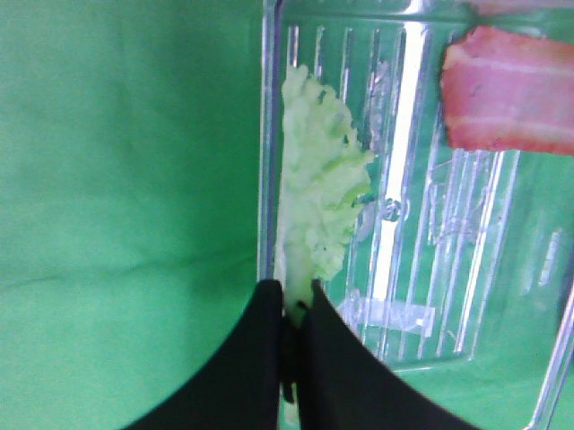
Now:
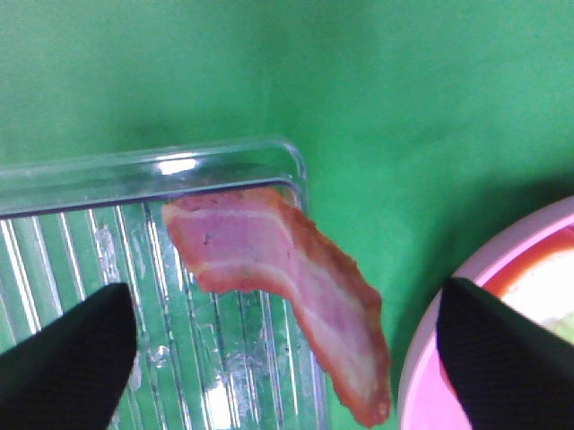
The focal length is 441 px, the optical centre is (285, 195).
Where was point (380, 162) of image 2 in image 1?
out of view
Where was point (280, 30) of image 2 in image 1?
out of view
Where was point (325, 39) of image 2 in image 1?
out of view
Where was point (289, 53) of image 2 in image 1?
out of view
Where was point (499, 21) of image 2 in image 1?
out of view
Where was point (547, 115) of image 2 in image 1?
out of view
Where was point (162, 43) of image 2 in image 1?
out of view
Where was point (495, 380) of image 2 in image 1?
on the gripper
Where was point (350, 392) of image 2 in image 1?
out of view
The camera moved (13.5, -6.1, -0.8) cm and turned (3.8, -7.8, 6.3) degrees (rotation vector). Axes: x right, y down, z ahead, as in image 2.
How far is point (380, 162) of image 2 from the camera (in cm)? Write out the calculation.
In image 1: out of view, so can't triangulate
Estimated depth ≈ 19.3 cm
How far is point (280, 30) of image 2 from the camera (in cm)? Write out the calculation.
In image 1: out of view, so can't triangulate
Estimated depth ≈ 17.5 cm
